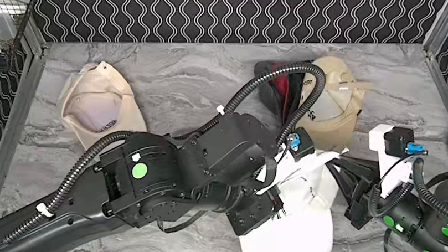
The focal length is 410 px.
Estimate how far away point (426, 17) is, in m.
1.192
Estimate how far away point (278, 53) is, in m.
1.221
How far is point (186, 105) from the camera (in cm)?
110.7
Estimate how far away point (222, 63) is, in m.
1.196
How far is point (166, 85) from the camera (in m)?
1.141
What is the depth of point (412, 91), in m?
1.131
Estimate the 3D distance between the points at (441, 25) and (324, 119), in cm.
48.9
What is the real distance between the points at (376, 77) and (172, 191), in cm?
93.9
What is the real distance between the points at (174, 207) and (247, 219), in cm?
14.8
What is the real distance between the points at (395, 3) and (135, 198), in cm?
103.0
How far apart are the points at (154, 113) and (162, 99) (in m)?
0.048
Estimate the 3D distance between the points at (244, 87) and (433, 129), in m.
0.836
